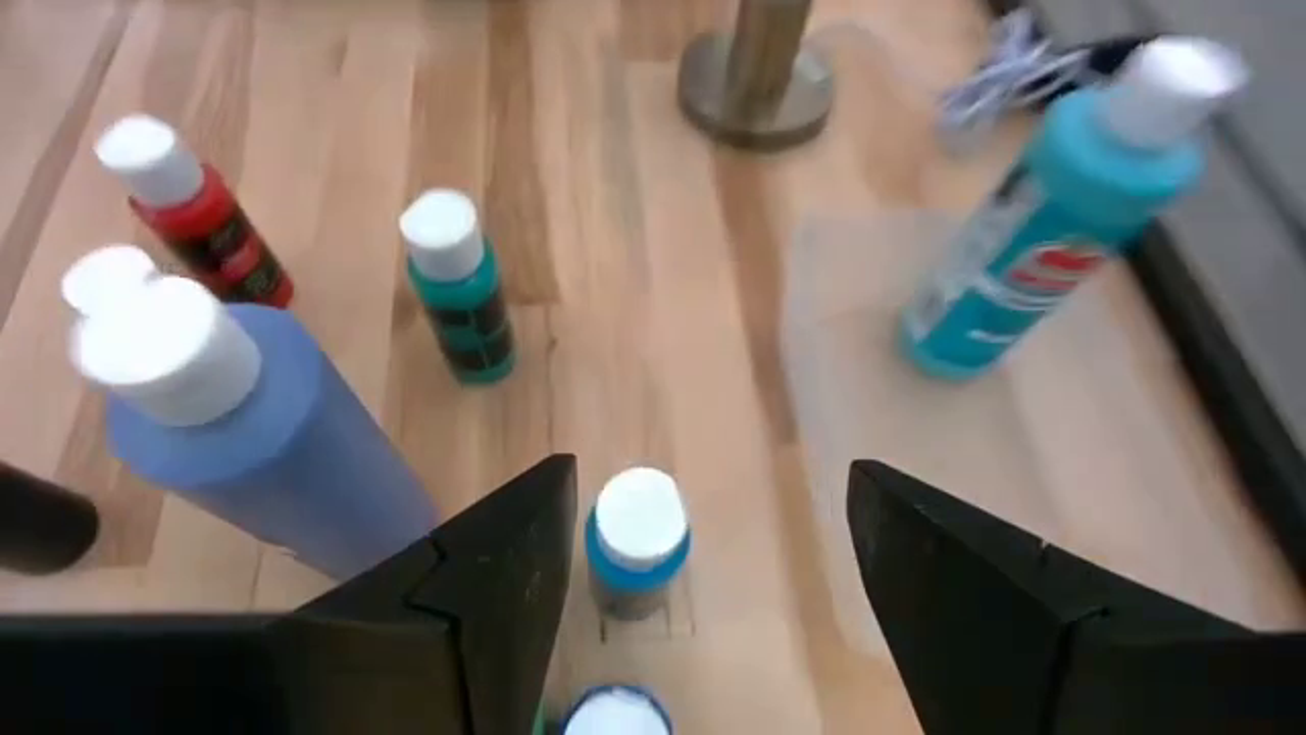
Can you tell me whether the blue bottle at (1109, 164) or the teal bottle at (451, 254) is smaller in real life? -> the teal bottle
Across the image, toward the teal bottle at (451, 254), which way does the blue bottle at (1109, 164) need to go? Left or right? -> left
